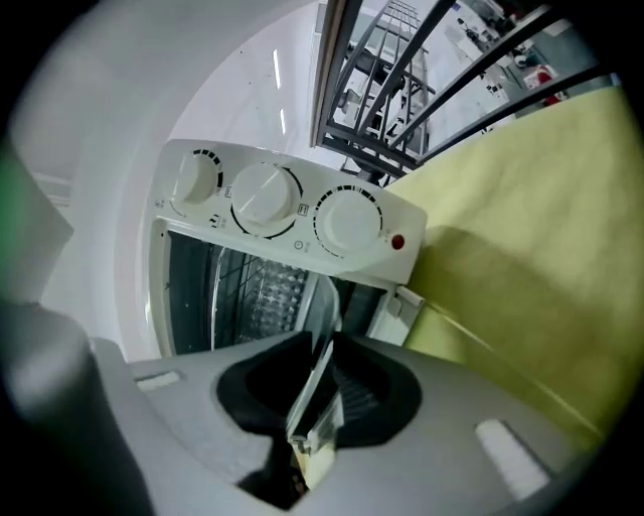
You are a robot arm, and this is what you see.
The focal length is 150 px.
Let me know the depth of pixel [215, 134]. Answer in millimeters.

2104mm

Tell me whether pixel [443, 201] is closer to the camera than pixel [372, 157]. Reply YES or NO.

YES

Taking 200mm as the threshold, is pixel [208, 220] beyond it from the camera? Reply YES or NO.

NO

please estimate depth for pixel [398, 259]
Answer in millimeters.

124mm

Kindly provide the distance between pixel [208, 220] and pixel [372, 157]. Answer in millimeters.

1049mm

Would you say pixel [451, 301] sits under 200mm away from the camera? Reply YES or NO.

YES

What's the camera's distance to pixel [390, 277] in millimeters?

127mm

